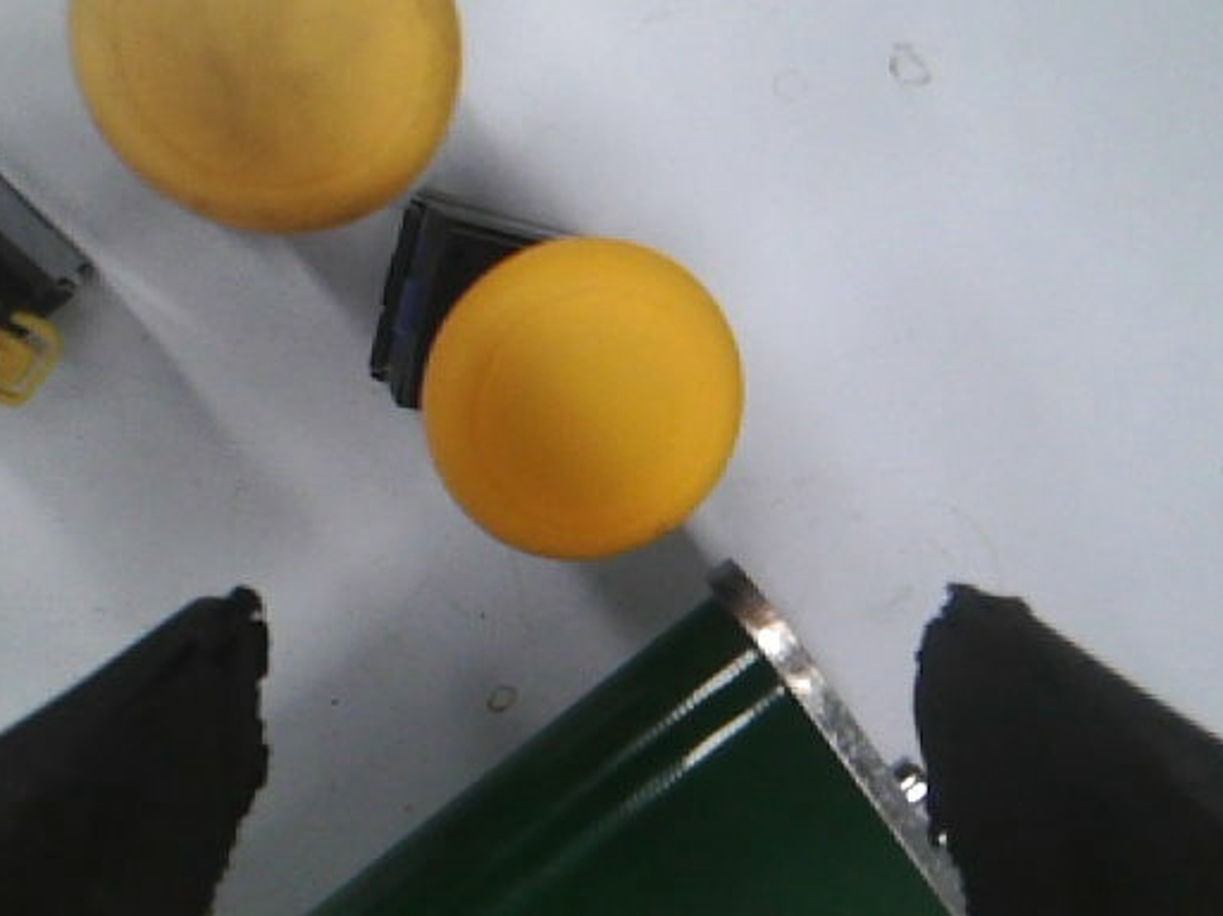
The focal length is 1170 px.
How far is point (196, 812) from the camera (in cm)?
10.0
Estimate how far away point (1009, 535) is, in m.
0.246
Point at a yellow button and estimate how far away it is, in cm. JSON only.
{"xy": [585, 392], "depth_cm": 13.4}
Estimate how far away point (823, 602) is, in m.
0.237
